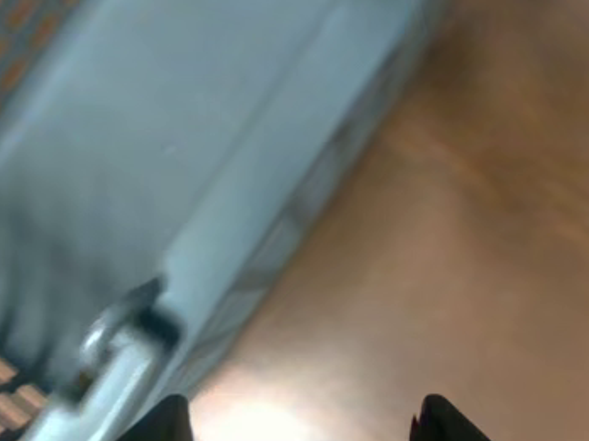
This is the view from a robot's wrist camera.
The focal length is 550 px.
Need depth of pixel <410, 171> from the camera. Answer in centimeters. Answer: 38.6 centimeters
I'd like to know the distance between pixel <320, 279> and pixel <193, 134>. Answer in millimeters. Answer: 134 millimeters
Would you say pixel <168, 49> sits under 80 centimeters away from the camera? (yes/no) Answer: yes
